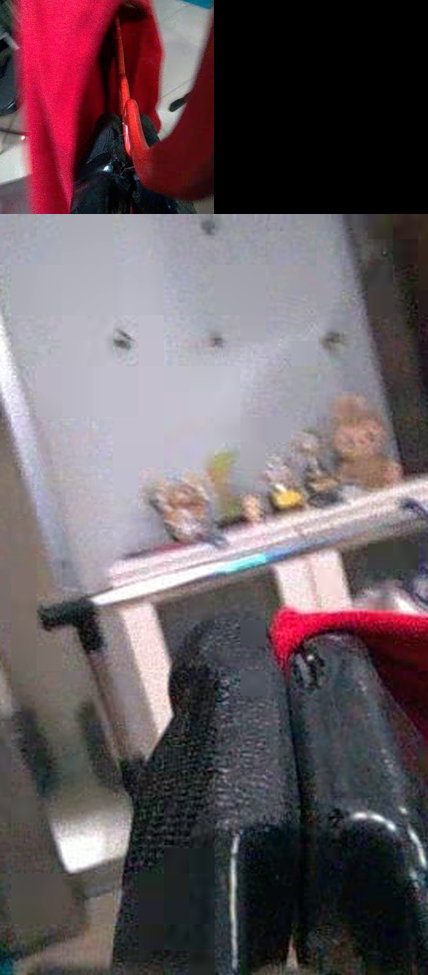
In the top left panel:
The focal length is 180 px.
From the lens, the spot at pixel <52, 40> is about 75mm away.
The depth of the spot at pixel <90, 148> is 65mm.
The spot at pixel <213, 170> and the spot at pixel <121, 70> differ in depth, and the closer of them is the spot at pixel <213, 170>.
The z-distance from the camera to the spot at pixel <154, 159> is 61mm.
The spot at pixel <147, 166> sits 60mm from the camera.
The image puts the spot at pixel <207, 67> at a depth of 59mm.
